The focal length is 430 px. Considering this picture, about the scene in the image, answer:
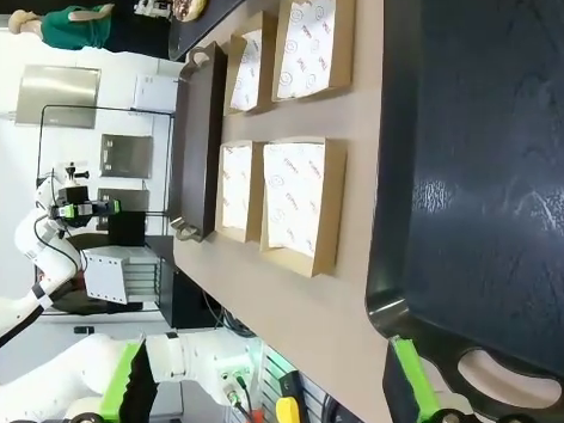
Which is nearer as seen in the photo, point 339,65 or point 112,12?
point 339,65

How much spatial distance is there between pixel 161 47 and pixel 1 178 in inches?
83.63

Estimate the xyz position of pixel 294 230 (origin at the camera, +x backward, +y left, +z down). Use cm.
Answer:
(-53.2, -1.5, 2.3)

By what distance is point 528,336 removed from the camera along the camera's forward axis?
245 mm

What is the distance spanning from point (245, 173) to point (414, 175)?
0.347 metres

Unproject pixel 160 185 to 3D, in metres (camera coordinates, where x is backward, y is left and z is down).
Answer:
(-4.123, 1.180, -0.257)

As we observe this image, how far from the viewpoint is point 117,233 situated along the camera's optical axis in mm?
2356

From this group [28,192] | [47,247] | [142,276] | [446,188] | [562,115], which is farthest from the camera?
[28,192]

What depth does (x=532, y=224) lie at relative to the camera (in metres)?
0.249

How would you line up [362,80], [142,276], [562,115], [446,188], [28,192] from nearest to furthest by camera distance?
1. [562,115]
2. [446,188]
3. [362,80]
4. [142,276]
5. [28,192]

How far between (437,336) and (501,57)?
0.692 ft

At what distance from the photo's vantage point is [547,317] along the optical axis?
23.4 centimetres

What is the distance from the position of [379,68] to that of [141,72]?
4023 mm

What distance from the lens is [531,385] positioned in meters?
0.233

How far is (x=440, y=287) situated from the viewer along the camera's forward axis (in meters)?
0.319

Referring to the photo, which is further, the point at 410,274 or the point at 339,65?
the point at 339,65

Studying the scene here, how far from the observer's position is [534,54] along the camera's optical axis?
244mm

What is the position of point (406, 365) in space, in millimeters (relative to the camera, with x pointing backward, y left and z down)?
(-115, -36, 43)

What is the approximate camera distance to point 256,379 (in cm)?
90.1

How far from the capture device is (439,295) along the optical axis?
1.050ft

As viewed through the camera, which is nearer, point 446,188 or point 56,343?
point 446,188

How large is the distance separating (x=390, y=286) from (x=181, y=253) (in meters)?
0.738

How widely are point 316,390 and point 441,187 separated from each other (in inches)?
20.99
